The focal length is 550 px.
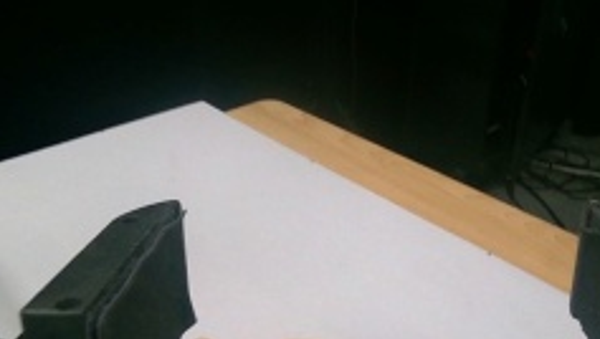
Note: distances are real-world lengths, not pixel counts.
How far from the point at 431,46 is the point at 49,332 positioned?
163.0 cm

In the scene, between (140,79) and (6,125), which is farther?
(140,79)

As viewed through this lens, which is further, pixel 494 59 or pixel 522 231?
pixel 494 59

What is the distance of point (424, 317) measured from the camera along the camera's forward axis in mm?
349

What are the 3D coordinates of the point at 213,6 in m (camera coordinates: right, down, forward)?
(-0.183, -0.350, 1.218)

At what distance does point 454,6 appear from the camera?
4.932 ft

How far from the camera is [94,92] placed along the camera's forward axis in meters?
1.087

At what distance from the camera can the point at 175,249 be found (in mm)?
92

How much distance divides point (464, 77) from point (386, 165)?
3.675ft

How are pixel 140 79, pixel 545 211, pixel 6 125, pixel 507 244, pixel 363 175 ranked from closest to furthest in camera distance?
1. pixel 507 244
2. pixel 363 175
3. pixel 6 125
4. pixel 140 79
5. pixel 545 211

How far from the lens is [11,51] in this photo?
953 millimetres

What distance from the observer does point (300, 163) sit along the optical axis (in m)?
0.531

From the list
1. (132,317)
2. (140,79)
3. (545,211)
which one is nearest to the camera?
(132,317)

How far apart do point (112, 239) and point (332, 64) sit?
145.2 cm

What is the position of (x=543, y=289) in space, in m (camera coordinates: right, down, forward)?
(0.169, 0.083, 0.368)

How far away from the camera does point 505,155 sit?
5.502 feet

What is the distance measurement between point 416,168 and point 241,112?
23.7cm

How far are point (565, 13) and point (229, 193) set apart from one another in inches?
50.83

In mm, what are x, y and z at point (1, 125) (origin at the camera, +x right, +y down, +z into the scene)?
(-513, -75, 980)

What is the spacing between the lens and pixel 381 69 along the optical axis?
1605 mm

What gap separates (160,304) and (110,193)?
430mm

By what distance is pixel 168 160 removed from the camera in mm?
542

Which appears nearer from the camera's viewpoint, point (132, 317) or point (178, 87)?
point (132, 317)
